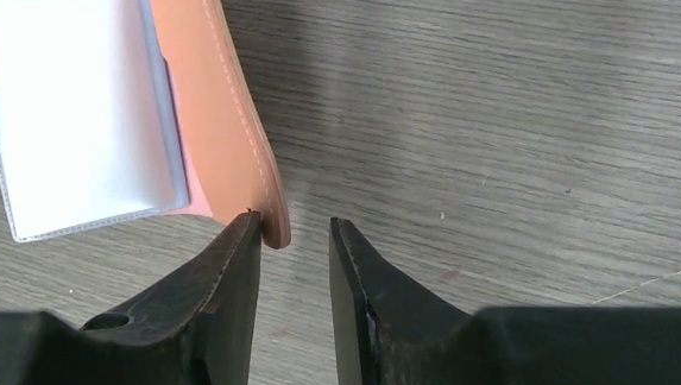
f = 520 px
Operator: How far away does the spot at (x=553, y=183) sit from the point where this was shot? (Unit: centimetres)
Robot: 18.4
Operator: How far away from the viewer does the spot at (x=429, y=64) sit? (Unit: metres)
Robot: 0.184
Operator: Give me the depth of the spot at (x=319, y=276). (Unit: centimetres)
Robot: 20.5
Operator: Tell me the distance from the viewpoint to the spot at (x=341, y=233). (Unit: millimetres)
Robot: 129
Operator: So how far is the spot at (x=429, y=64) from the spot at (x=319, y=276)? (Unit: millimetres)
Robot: 91
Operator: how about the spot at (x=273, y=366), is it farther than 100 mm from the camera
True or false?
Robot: true
